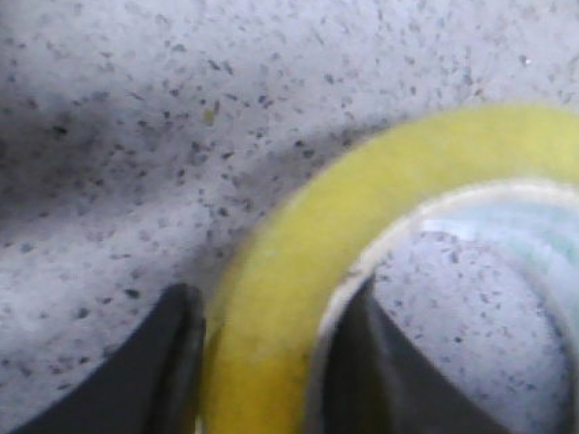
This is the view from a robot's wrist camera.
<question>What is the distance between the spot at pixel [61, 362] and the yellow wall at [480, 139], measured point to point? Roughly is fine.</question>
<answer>4in</answer>
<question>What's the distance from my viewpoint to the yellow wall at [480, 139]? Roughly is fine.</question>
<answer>5in</answer>
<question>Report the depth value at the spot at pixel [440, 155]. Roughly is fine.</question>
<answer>5in</answer>
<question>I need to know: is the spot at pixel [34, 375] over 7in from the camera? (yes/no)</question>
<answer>no</answer>
